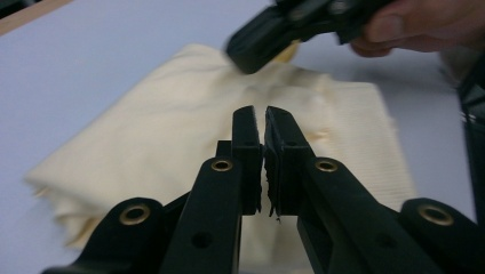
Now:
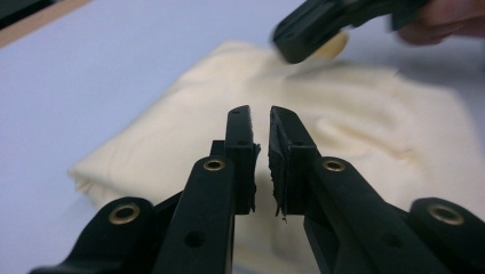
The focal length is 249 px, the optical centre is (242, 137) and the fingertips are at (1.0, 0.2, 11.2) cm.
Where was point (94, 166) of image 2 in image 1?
[50, 171]
